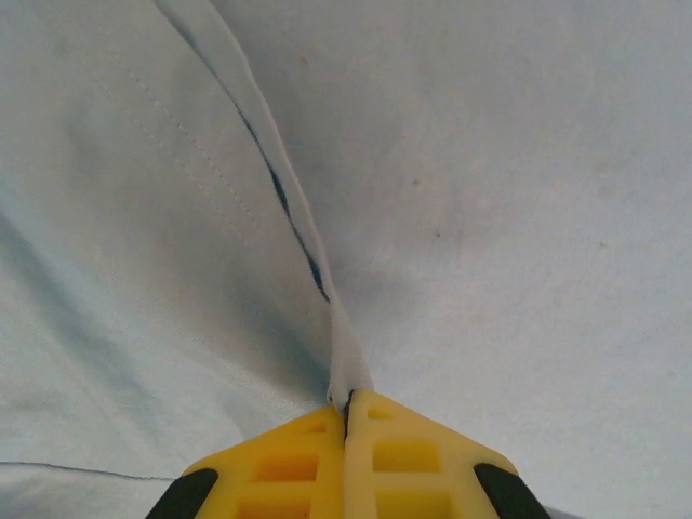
Tell me the distance from the viewpoint to the point at (85, 412).
141 mm
What's the depth of the point at (384, 446) in this frame?
69 mm
Tell me if the point at (478, 274) is nearer to the camera than 70 mm. Reply YES or NO.
NO
Which object lies further away from the lens, the point at (258, 444) or the point at (366, 131)?
the point at (366, 131)
What depth does the camera see the point at (144, 81) at?
109 mm
Could you work out the distance between the point at (258, 444) and the point at (366, 131)?
84 mm
The point at (471, 28): more than 70 mm from the lens or not? Reply YES or NO.
YES
